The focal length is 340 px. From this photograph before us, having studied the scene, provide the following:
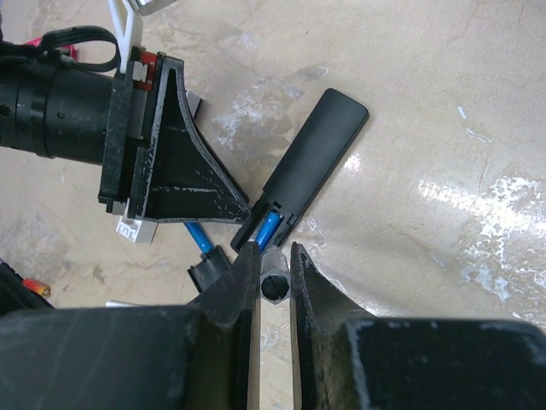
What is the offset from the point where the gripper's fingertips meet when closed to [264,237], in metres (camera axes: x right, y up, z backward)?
(-0.011, -0.004, -0.114)

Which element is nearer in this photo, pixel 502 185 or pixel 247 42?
pixel 502 185

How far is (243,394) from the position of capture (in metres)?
0.072

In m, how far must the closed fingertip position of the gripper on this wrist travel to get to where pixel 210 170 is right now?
0.098

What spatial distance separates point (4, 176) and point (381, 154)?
1.692ft

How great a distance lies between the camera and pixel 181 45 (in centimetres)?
33.9

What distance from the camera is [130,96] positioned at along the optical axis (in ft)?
0.587

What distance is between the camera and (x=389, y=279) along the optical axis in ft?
0.763

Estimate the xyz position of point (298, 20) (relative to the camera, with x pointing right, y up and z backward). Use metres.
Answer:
(0.016, 0.160, -0.282)

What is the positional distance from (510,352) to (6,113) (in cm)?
23.0

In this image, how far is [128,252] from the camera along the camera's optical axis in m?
0.347

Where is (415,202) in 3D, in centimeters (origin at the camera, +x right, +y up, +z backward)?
(9.3, 0.6, -22.9)

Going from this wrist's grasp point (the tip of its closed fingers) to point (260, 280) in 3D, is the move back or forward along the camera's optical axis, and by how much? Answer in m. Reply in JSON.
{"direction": "back", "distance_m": 0.027}

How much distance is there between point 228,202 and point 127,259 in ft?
0.561

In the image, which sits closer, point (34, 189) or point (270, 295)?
point (270, 295)

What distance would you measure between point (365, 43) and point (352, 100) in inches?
2.03

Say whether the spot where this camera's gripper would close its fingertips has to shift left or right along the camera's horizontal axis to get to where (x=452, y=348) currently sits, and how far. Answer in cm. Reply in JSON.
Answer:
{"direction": "right", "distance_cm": 1.8}

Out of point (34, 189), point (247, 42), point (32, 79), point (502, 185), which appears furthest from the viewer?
point (34, 189)

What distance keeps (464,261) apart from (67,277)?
1.338 feet

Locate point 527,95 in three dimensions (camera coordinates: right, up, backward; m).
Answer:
(0.154, 0.071, -0.206)

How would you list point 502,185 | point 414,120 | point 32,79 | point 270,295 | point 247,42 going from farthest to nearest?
point 247,42 → point 414,120 → point 502,185 → point 32,79 → point 270,295

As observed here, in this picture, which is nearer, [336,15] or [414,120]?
[414,120]

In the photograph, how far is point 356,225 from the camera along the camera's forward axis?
0.807ft

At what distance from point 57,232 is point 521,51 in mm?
483

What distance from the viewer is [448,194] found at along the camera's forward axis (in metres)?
0.221

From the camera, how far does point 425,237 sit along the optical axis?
0.225 meters

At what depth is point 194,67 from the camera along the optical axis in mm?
328
